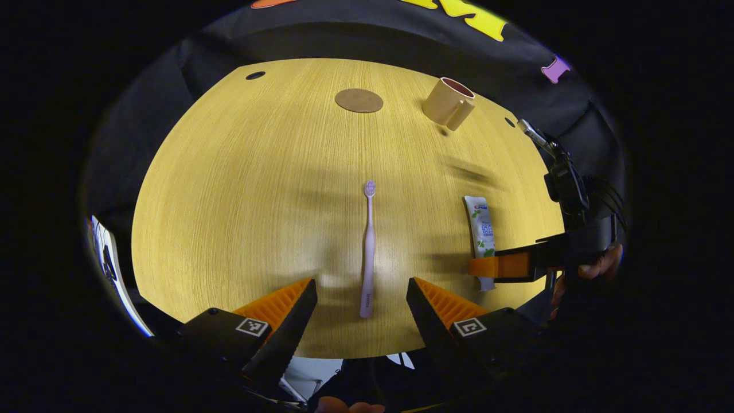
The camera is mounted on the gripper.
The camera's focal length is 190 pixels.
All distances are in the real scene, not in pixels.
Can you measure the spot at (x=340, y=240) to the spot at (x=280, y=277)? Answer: It's about 7.7 cm.
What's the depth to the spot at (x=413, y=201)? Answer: 21.5 cm from the camera.
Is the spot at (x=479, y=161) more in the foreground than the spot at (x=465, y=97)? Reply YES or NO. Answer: NO
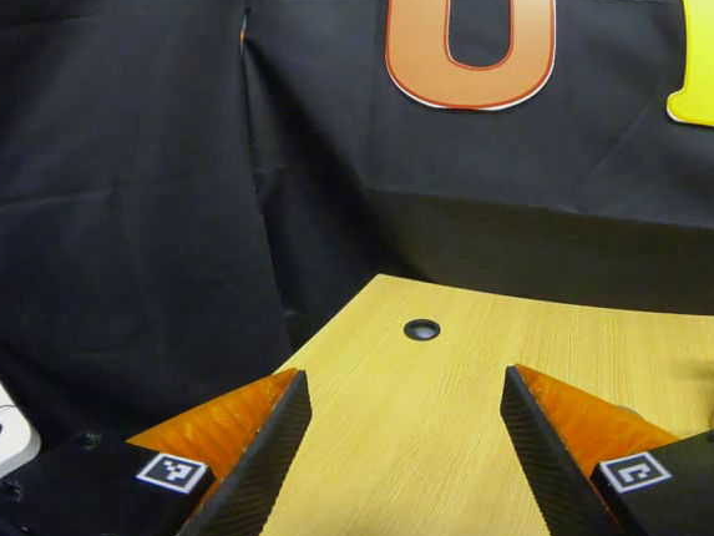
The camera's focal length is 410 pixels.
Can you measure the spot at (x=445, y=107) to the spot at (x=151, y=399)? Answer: It's about 83.0 cm.
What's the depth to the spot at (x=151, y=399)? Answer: 69.6 cm from the camera.
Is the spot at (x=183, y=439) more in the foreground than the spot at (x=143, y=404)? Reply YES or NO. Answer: YES
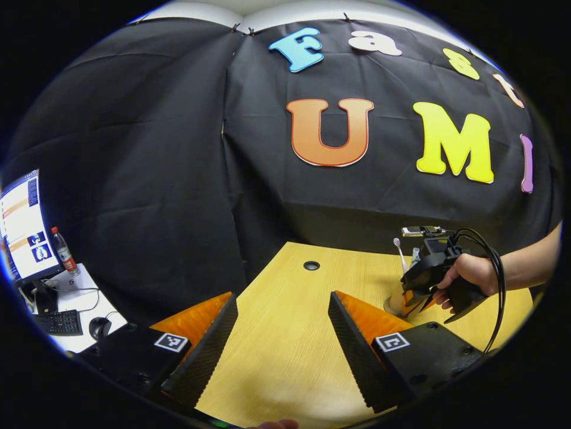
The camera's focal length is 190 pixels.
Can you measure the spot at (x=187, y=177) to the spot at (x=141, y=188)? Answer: It's about 17.0 cm.
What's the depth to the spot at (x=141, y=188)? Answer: 47.2 cm from the camera.
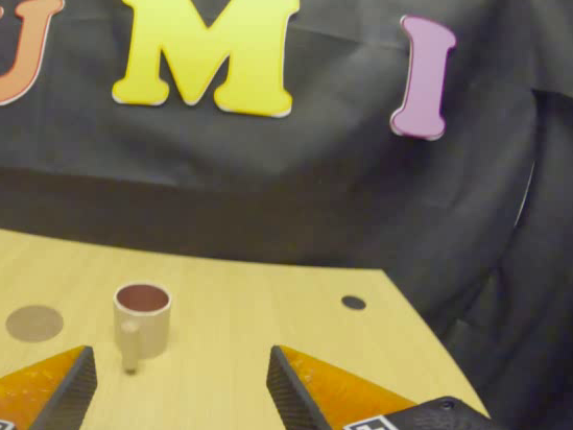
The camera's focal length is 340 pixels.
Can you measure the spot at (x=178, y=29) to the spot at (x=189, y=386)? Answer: It's about 66.3 cm.
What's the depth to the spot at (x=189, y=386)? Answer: 34.5 cm from the camera.
